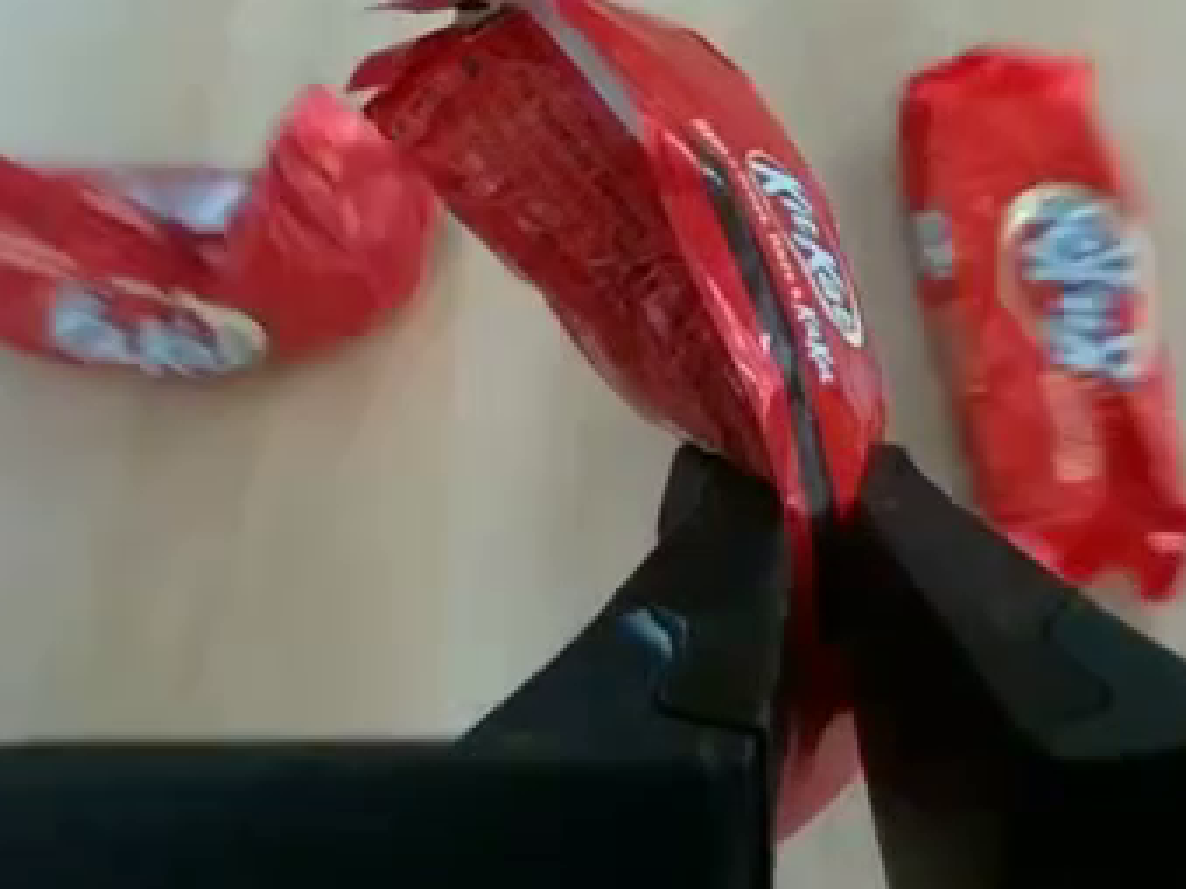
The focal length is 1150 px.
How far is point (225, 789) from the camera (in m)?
0.04
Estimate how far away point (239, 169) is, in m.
0.18
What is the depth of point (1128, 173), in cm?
18.9
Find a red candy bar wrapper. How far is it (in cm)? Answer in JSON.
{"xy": [1033, 271], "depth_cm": 16.6}
